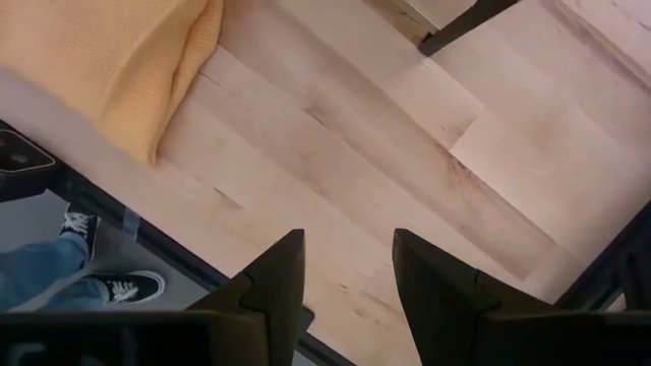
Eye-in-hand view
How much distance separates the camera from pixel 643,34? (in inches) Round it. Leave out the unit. 10
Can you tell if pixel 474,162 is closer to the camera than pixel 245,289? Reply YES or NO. NO.
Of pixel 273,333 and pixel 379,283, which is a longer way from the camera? pixel 379,283
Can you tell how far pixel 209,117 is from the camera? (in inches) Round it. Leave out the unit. 10
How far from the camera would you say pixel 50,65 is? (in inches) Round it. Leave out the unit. 9
